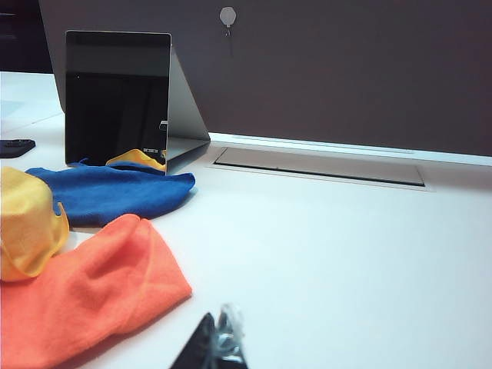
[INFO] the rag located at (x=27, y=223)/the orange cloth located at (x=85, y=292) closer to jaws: the orange cloth
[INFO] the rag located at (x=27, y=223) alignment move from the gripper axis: 221 mm to the left, 138 mm down
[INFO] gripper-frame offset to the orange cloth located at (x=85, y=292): 133 mm to the left, 152 mm down, 140 mm forward
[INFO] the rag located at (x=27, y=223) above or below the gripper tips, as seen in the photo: above
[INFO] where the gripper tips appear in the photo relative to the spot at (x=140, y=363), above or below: above
